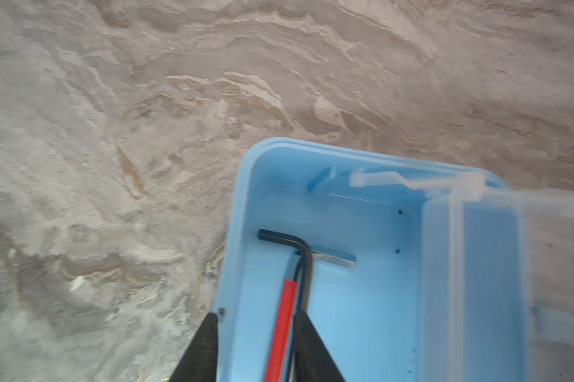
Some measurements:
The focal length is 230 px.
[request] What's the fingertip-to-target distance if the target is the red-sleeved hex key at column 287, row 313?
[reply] 9.0cm.
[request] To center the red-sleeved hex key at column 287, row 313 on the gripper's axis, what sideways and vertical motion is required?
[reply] Right: 2.7cm, down: 6.6cm.
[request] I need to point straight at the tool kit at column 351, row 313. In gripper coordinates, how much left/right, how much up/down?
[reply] Right: 7.9cm, down: 7.5cm.
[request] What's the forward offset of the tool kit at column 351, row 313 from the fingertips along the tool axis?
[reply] 6.1cm.
